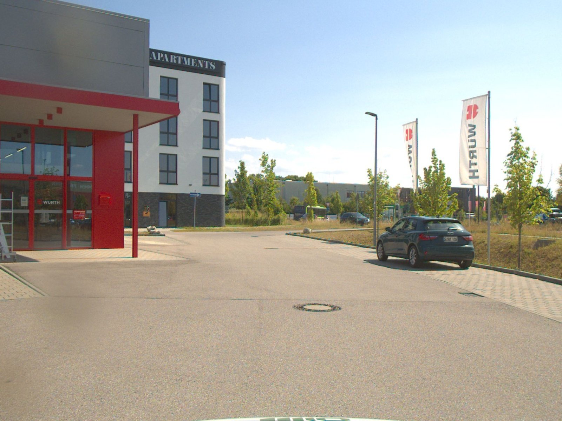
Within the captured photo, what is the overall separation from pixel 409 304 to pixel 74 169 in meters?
13.9

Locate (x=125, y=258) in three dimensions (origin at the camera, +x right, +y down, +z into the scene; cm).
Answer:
(-444, 132, 1612)

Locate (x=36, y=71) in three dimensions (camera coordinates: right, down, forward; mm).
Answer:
(-6504, -3520, 14964)

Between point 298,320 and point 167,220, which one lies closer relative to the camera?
point 298,320

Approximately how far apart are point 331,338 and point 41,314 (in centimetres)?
417

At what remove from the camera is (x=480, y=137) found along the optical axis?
25840mm

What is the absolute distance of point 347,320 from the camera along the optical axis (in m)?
7.88

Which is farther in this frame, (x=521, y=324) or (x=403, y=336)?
(x=521, y=324)

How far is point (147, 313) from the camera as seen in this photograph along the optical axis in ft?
26.8

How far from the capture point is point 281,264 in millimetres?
15517

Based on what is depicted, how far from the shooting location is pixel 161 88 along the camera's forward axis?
4893cm

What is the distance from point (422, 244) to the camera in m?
15.7

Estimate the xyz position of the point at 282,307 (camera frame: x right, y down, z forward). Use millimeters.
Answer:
(27, 1457, 8955)

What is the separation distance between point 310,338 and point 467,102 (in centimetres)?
2257

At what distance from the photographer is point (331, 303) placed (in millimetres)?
9300

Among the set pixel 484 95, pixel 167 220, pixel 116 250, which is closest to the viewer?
pixel 116 250

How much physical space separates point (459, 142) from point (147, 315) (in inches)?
848

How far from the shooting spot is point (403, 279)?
1273 cm

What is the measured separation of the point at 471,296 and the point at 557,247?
1640 centimetres

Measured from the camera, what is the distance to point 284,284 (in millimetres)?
11345

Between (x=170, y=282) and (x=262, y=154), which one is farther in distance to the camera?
(x=262, y=154)

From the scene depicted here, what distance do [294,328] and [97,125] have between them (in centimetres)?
1344

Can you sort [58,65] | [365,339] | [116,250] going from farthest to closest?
[116,250] → [58,65] → [365,339]
